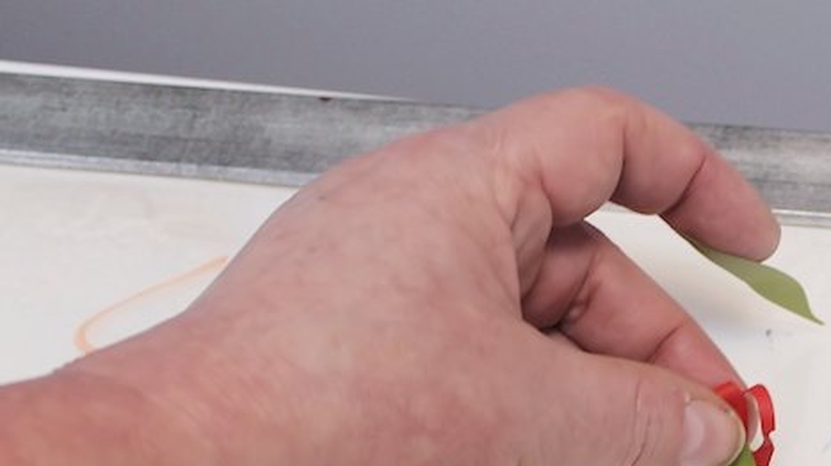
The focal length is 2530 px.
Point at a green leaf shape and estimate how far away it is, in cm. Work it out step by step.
Position in the image: (762, 280)
Endpoints: (682, 233), (824, 322)
Size in the image = √((824 - 682)² + (322 - 233)²) = 168 px
True size ≈ 3.4 cm
Distance from the camera = focal length × true size / size in the image = 2530 × 3.4 / 168 = 51.2 cm
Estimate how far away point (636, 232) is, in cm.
54.4
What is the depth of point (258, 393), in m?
0.418
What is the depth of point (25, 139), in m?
0.564
